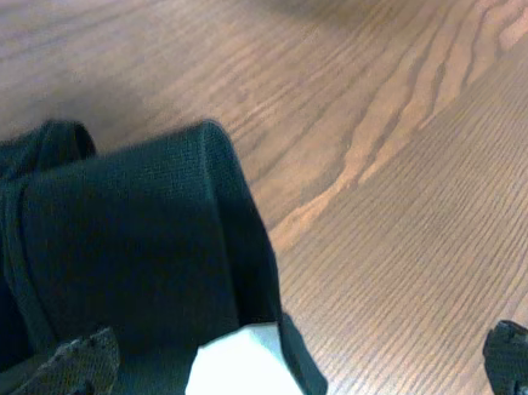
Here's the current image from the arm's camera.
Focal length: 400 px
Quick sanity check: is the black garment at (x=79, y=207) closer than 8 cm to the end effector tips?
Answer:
No
